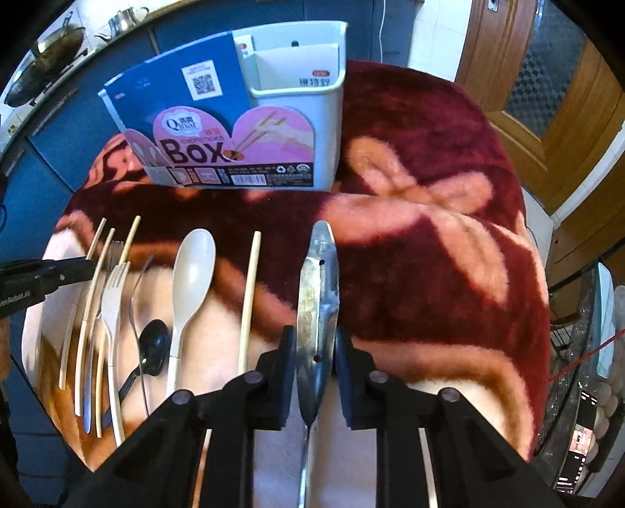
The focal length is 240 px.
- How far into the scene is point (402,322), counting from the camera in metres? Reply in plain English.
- 0.125m, roughly.
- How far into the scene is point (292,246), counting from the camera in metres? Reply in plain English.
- 0.147m, roughly.
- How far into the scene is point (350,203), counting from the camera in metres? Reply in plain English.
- 0.155m, roughly.
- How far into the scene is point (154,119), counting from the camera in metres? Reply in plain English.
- 0.109m, roughly.
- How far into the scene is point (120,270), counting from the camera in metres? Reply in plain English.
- 0.139m, roughly.
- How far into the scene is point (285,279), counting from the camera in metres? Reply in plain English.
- 0.138m, roughly.
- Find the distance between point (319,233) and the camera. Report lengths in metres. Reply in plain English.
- About 0.132m.
